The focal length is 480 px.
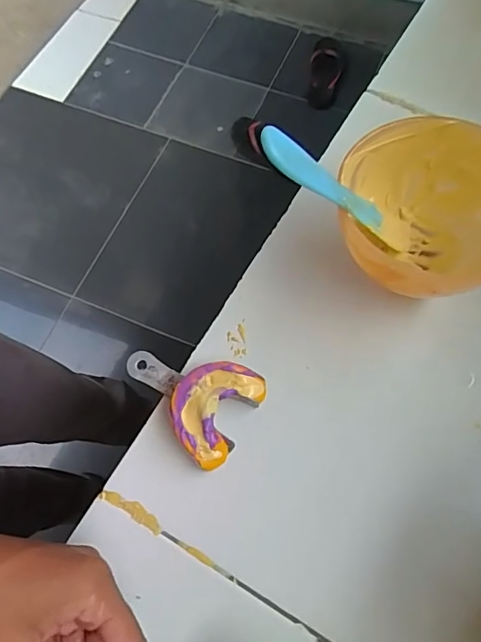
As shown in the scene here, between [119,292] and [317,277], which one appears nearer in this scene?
[317,277]

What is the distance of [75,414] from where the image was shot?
67.8cm

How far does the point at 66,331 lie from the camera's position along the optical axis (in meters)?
1.290

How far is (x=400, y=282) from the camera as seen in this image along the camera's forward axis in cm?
29.6

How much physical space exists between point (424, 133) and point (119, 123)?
1.385m

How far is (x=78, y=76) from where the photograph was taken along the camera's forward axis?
162.7 cm

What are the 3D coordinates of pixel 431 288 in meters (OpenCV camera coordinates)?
(0.116, -0.020, 0.293)

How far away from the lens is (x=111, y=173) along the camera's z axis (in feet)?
4.819

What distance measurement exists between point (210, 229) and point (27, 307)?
22.34 inches

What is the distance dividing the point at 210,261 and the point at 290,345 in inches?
43.58

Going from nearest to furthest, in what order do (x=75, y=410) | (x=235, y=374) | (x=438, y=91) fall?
(x=235, y=374) < (x=438, y=91) < (x=75, y=410)

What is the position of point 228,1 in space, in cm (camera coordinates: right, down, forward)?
(-4.0, -110.3, 171.7)

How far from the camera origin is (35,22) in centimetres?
175.7

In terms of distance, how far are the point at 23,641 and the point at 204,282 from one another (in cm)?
134.6

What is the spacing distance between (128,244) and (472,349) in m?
1.323

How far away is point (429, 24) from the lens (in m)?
0.484

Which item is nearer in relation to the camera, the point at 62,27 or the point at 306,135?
the point at 306,135

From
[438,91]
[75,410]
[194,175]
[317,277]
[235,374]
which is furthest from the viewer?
[194,175]

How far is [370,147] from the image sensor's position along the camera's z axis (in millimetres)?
324

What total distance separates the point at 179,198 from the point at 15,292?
53.9 centimetres

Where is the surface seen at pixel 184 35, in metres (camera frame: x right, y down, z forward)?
(-0.185, -0.943, 1.634)

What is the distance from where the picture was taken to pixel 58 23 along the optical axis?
1757mm

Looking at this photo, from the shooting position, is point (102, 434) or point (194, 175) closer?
point (102, 434)
